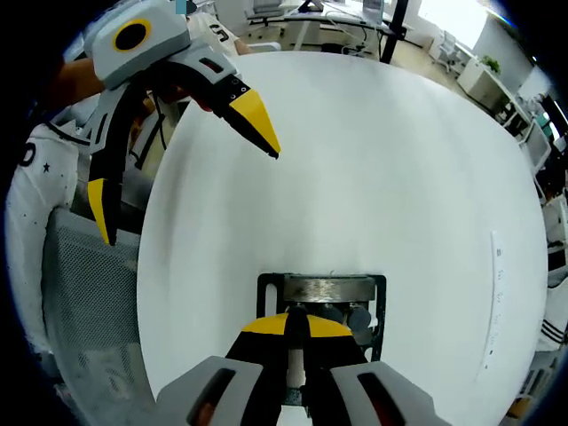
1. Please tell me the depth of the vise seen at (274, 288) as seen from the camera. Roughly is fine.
0.19m.
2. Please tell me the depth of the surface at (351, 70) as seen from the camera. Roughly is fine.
0.30m.
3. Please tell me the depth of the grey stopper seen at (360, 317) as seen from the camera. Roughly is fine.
0.12m.
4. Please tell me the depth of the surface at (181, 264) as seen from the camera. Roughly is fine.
0.20m.
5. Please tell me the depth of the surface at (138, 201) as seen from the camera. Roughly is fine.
0.26m.
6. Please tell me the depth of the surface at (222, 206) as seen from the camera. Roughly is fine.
0.22m.
